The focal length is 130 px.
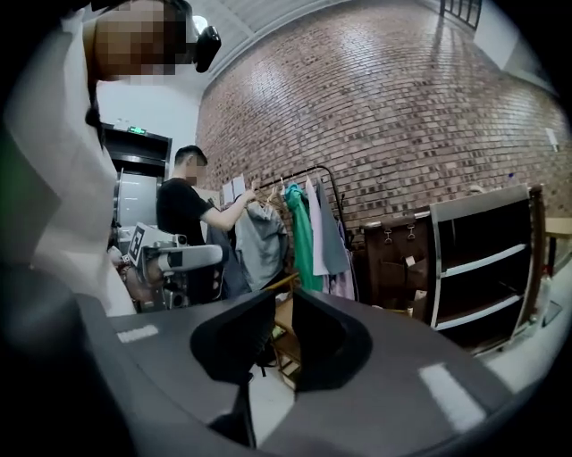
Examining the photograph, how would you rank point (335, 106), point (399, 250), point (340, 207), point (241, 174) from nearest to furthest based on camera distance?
point (399, 250) < point (340, 207) < point (335, 106) < point (241, 174)

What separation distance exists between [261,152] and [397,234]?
148.1cm

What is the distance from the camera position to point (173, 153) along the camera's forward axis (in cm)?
185.8

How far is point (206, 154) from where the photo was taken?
1.980 metres

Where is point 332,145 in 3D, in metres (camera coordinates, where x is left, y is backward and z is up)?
(-0.387, -1.036, 0.697)

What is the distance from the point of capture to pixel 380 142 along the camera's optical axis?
83.8 cm

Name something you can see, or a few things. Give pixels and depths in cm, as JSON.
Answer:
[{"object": "clothes rack", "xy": [304, 223], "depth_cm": 78.0}]

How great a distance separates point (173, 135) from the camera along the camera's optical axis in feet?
6.031

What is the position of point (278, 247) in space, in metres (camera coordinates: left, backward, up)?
(0.080, -1.214, -0.194)

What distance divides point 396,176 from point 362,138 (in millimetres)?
407

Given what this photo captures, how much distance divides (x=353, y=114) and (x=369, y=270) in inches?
49.06

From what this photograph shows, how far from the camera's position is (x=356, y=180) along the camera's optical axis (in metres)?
0.970

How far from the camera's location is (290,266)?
4.359 feet

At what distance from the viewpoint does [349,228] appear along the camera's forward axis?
40.17 inches

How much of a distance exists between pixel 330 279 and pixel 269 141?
1.466 meters

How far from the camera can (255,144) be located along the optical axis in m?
1.443

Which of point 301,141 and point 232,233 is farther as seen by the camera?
point 301,141

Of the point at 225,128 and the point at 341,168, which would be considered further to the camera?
the point at 225,128
